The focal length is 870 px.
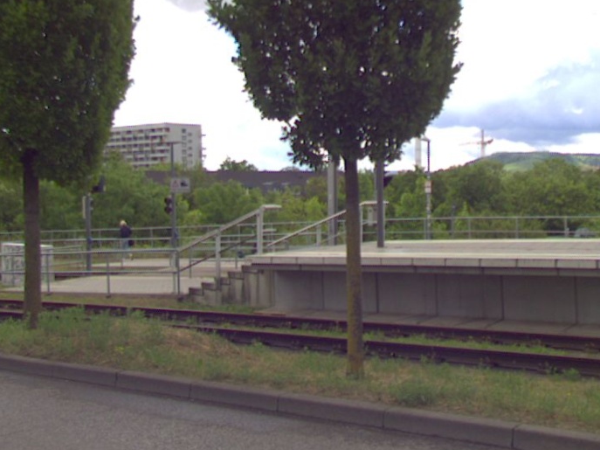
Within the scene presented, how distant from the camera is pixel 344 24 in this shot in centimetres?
767

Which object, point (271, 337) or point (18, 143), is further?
point (271, 337)

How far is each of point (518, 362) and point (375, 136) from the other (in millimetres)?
3970

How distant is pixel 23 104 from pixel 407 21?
558cm

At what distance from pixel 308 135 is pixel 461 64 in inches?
63.5

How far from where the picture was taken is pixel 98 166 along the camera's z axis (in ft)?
40.1

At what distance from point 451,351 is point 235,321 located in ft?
17.7

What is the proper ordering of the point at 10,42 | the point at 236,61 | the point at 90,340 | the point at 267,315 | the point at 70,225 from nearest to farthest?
the point at 236,61, the point at 90,340, the point at 10,42, the point at 267,315, the point at 70,225

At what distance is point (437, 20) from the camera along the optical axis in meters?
7.82

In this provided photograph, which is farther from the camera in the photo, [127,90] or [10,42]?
[127,90]

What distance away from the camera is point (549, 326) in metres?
12.8

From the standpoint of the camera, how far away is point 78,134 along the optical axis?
37.9 feet

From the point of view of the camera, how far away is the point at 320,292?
16.0 metres

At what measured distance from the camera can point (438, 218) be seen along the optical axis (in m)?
29.4

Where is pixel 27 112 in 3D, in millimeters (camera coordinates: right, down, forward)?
(-3439, -1385, 11035)

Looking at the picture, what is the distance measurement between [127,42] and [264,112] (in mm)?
4688

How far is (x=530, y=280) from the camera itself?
43.9 feet

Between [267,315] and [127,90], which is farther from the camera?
[267,315]

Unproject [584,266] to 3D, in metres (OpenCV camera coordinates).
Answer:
(4.00, 0.55, 12.19)

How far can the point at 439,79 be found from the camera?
26.5 feet

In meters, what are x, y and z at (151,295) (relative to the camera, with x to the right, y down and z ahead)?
(-3.19, 1.46, 18.81)

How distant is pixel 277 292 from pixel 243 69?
8.75 meters

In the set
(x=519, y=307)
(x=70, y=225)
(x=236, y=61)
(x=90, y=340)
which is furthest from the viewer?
(x=70, y=225)
